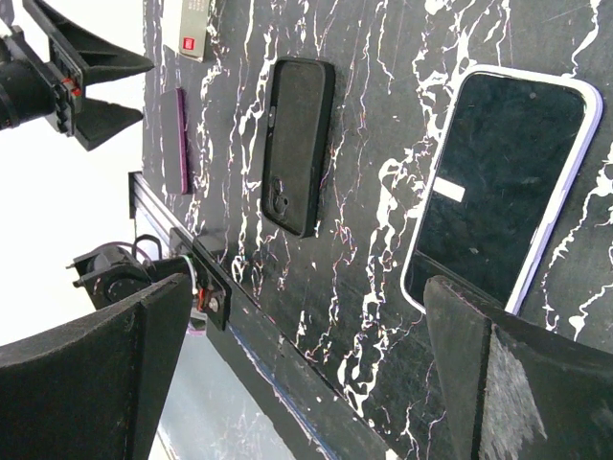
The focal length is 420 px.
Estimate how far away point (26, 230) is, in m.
0.718
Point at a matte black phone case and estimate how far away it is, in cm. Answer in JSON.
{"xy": [303, 77], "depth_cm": 35.3}
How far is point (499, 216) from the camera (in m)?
0.222
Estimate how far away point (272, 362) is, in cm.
46.7
